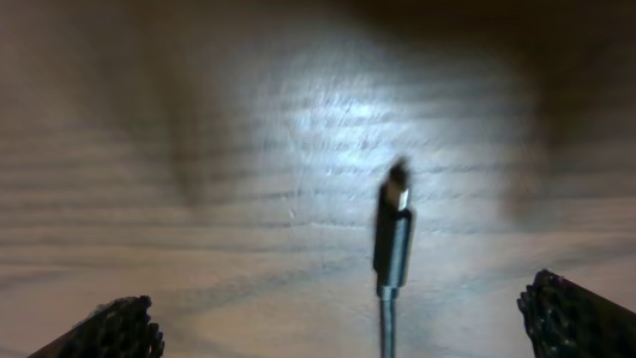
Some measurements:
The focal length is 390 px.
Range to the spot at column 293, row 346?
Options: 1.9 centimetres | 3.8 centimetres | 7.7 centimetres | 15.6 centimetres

15.6 centimetres

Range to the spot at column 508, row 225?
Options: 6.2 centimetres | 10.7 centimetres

10.7 centimetres

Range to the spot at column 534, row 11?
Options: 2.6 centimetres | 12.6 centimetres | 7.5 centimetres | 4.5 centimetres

7.5 centimetres

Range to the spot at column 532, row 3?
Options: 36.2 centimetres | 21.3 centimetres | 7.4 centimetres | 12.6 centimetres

7.4 centimetres

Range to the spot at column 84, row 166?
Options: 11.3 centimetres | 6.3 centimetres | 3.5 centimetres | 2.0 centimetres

11.3 centimetres

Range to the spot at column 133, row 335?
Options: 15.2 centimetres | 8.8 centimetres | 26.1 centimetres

8.8 centimetres

